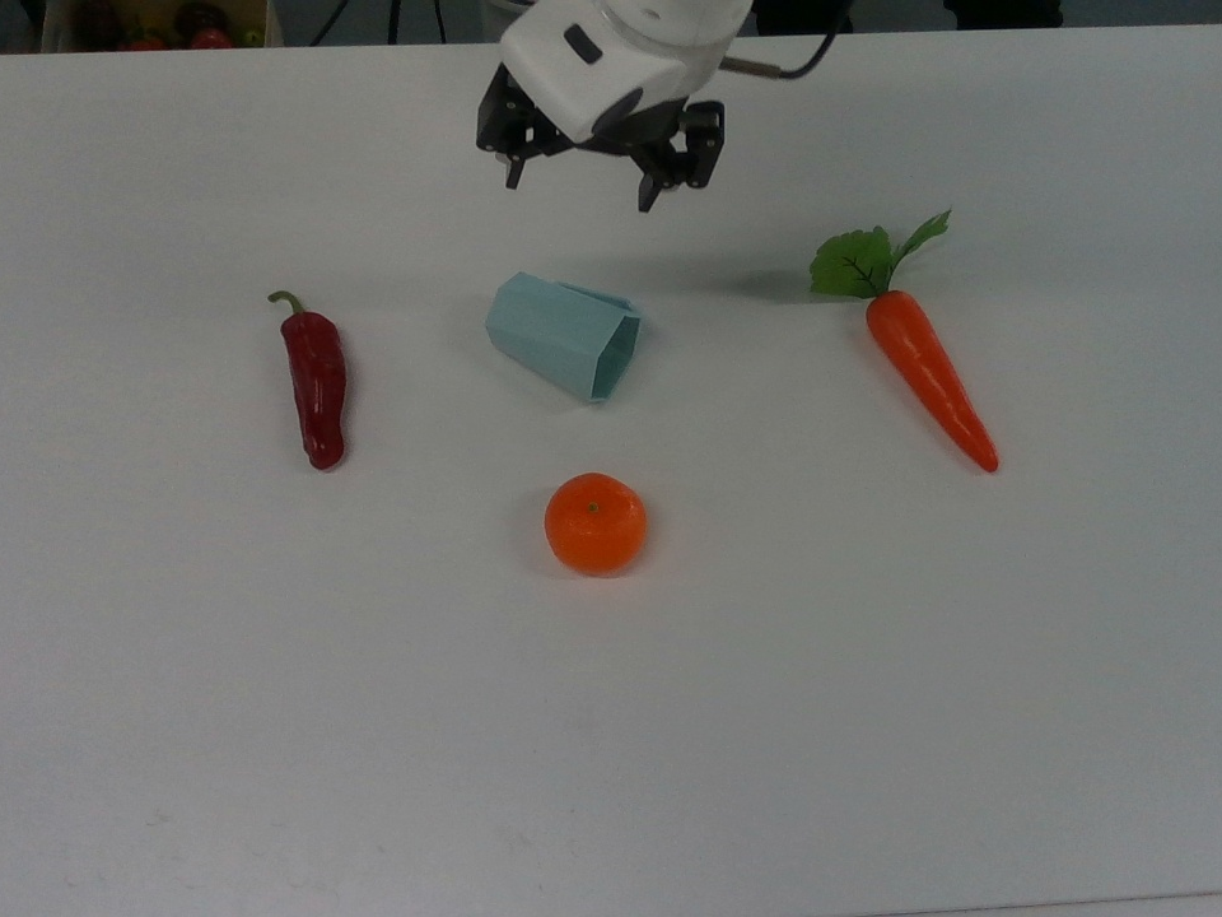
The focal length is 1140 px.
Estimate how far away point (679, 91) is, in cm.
61.0
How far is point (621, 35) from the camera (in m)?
0.572
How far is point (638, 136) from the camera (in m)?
0.658
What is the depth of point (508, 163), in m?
0.744
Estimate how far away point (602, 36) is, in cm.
57.3
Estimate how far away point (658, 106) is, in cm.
63.1
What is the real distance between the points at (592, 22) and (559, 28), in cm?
1.7
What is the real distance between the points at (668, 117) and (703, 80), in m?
0.041
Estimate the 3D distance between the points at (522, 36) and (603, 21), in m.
0.042
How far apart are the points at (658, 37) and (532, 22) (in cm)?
6.5
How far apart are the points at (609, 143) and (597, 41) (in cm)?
13.8
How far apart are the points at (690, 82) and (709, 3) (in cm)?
6.5
